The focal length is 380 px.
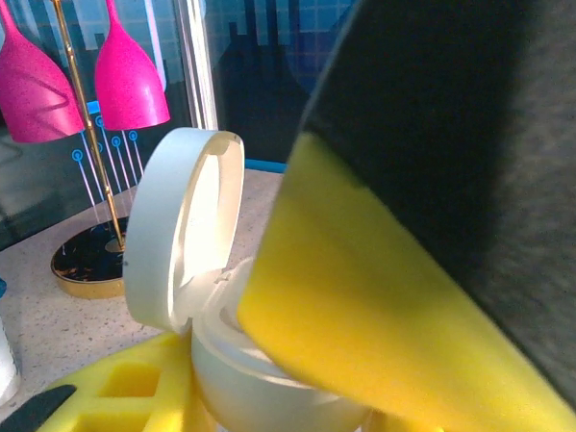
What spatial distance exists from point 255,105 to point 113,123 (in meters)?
0.332

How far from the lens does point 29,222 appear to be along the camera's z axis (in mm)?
519

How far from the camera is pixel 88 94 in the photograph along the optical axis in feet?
1.861

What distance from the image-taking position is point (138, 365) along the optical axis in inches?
2.61

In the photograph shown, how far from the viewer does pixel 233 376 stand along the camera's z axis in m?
0.060

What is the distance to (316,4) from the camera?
1.947 feet

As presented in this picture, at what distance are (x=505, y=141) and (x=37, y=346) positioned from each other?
1.355 feet

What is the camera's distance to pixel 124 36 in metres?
0.432

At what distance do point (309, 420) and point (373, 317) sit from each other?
0.108 ft

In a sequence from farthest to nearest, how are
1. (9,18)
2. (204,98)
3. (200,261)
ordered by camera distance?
(204,98)
(9,18)
(200,261)

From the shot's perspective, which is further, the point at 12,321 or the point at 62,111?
the point at 62,111

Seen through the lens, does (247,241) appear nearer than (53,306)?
No

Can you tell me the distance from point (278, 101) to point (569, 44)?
27.91 inches

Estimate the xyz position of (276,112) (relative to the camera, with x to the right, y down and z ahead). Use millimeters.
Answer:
(-22, -199, 714)

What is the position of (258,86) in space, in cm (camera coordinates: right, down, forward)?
(-5.7, -24.7, 70.8)

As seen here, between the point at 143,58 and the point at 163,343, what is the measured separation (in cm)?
45.5

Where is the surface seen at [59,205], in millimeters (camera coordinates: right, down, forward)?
(-344, -16, 554)

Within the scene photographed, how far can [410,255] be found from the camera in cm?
3.3

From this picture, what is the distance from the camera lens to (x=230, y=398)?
62mm

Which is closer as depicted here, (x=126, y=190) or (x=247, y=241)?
(x=247, y=241)

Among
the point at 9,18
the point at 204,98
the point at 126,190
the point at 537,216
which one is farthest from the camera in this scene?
the point at 204,98

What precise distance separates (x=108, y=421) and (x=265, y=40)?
0.697m

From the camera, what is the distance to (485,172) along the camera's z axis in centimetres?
2.9
